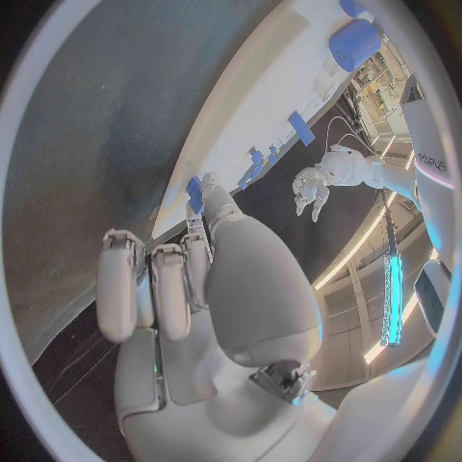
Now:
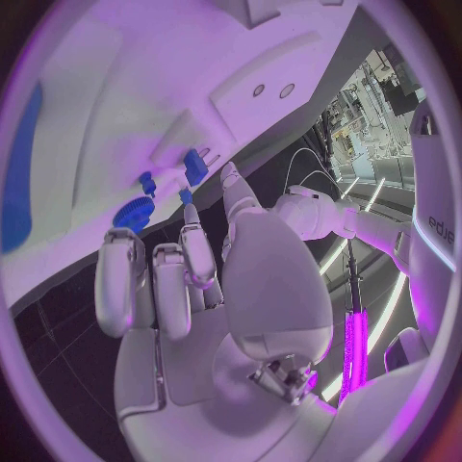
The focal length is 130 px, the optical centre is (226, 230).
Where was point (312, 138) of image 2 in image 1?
[342, 105]
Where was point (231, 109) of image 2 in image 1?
[306, 114]
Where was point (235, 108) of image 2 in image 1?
[307, 113]
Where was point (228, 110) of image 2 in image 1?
[305, 114]
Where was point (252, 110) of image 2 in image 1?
[311, 111]
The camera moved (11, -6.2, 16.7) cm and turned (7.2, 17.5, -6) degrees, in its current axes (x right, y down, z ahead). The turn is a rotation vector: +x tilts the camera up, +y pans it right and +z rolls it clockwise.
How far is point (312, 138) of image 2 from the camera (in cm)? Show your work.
In image 1: (342, 105)
Lens distortion: too large to triangulate
Estimated depth ≈ 54.8 cm
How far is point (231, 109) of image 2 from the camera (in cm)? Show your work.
In image 1: (306, 114)
Lens distortion: too large to triangulate
Estimated depth ≈ 10.1 cm
